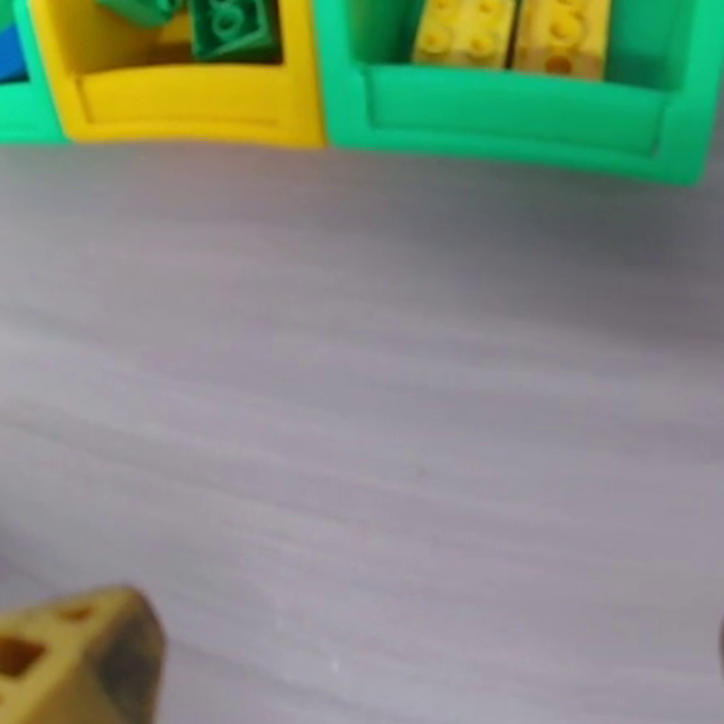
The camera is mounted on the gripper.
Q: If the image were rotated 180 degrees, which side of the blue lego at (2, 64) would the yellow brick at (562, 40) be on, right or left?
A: left
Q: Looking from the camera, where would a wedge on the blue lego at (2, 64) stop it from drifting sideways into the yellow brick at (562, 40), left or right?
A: right
